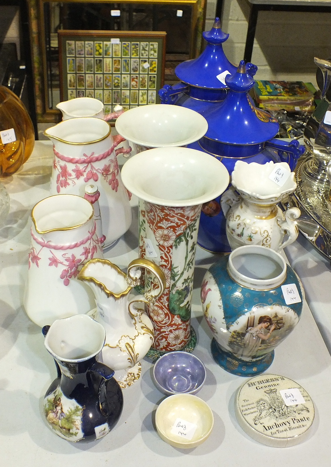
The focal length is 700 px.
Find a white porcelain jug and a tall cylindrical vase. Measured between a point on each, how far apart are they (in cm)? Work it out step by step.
White porcelain jug: at (92, 166), depth ≈ 113.7 cm
Tall cylindrical vase: at (172, 231), depth ≈ 99.4 cm
Offset across the image ≈ 16.7 cm
Depth offset = 113.7 - 99.4 = 14.3 cm
Straight-line distance = sqrt(offset across the image^2 + depth offset^2) = sqrt(16.7^2 + 14.3^2) = 22.0 cm
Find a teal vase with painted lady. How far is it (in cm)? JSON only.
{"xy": [250, 307], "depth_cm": 99.1}
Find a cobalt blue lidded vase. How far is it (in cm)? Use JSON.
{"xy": [238, 144], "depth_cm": 115.3}
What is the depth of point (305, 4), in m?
1.641
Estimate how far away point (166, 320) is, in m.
1.069
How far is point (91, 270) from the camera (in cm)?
98.9
